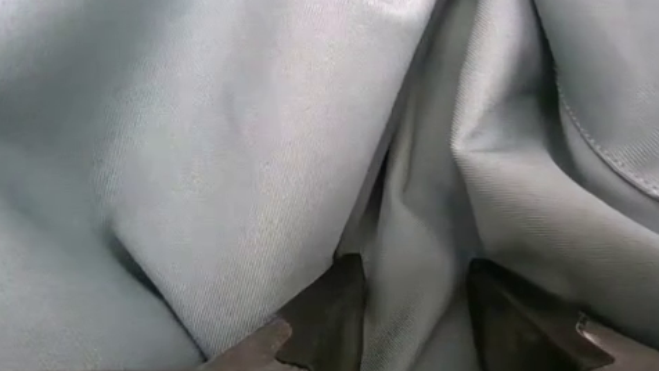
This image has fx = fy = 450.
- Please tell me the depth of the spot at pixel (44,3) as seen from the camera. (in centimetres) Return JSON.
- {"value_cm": 10.5}
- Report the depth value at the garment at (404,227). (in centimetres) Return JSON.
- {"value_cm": 10.4}
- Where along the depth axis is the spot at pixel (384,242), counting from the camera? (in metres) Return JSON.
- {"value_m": 0.105}
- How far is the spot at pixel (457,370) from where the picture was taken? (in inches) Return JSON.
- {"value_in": 4.0}
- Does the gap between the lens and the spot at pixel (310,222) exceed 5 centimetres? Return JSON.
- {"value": true}
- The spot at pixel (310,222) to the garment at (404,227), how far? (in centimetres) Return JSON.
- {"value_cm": 2.2}
